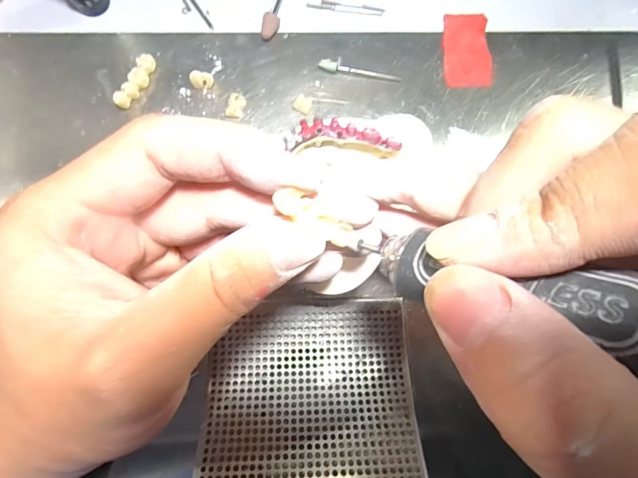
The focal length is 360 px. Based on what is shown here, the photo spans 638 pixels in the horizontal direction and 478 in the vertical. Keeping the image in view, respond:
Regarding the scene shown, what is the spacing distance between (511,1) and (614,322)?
0.731 ft

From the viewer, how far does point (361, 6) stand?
8.33 inches

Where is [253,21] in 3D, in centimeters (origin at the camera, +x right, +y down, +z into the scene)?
(-3.8, -12.5, 20.9)

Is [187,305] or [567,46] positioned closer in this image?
[187,305]

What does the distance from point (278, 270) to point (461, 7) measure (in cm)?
20.0

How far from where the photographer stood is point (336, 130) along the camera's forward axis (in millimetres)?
150

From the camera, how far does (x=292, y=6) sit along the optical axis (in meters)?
0.210

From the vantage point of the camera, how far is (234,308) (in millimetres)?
102

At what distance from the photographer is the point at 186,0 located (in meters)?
0.209

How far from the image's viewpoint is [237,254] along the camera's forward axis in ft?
0.334

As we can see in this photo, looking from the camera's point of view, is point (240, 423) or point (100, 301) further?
point (240, 423)

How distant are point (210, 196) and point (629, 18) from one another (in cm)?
26.9

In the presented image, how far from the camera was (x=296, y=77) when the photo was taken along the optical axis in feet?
0.674

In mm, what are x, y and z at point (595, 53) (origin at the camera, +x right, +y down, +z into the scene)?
(160, -108, 212)

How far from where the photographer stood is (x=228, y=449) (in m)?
0.161

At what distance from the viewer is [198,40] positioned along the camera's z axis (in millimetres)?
206

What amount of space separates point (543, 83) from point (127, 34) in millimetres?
238

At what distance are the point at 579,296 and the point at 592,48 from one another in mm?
218

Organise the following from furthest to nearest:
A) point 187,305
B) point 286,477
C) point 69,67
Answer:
point 69,67, point 286,477, point 187,305

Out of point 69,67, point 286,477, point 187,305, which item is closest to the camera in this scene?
point 187,305

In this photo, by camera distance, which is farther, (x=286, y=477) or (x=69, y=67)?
(x=69, y=67)

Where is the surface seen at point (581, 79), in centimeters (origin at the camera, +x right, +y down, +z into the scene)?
(15.1, -9.2, 21.0)

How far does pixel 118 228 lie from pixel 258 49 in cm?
14.8
